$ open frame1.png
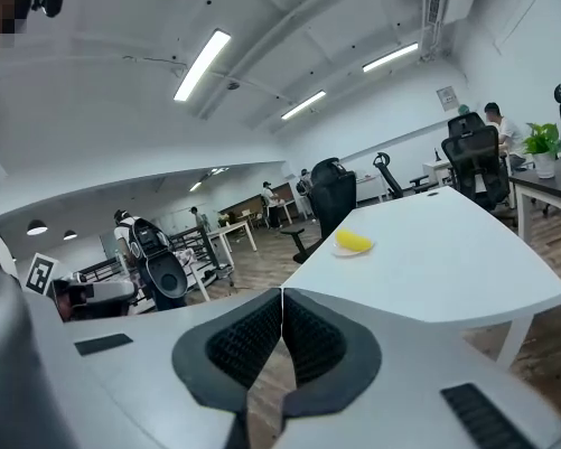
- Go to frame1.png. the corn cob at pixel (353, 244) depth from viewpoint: 0.5 m
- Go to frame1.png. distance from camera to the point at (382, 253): 0.4 m
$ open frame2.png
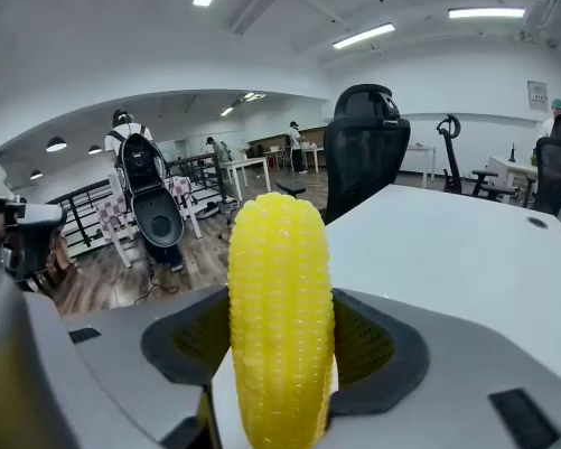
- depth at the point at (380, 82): 2.8 m
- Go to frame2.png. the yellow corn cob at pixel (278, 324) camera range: 0.1 m
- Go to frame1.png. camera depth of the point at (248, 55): 2.0 m
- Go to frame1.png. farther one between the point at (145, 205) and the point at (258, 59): The point at (145, 205)
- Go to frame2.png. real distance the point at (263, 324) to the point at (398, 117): 0.8 m
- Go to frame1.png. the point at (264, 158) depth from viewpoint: 4.8 m
